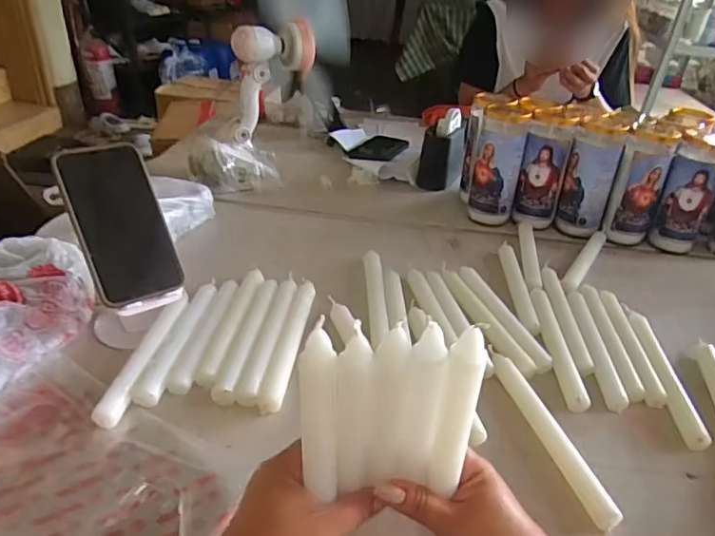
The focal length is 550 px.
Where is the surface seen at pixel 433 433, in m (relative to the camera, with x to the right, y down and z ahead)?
(0.049, 0.107, 0.348)

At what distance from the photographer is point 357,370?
0.31 meters

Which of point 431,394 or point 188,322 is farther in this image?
point 188,322

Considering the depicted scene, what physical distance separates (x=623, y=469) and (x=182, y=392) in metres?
0.42

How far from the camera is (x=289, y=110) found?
4.299ft

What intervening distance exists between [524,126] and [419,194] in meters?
0.24

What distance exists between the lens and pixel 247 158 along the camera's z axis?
3.185ft

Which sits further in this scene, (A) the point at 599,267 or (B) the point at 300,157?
(B) the point at 300,157

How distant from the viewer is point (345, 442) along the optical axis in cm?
34.0

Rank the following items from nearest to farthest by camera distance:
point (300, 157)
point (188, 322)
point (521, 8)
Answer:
point (188, 322)
point (300, 157)
point (521, 8)

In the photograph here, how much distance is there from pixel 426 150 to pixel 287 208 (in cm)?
28.9

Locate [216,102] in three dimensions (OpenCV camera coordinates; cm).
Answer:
(-49.0, -58.1, 196.0)

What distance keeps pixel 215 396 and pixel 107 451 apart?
0.10 metres

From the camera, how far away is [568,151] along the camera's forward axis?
33.84 inches

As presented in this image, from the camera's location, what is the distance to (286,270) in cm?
74.2

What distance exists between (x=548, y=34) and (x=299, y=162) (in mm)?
824

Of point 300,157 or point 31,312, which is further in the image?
point 300,157

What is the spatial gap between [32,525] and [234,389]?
0.586 feet

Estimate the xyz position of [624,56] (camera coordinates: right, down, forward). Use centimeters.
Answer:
(75.3, -59.9, 148.8)

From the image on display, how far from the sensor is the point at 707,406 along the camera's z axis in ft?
1.82

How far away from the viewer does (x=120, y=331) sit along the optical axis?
0.63 meters

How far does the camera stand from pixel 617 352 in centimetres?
59.6

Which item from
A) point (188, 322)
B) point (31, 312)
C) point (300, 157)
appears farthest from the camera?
point (300, 157)
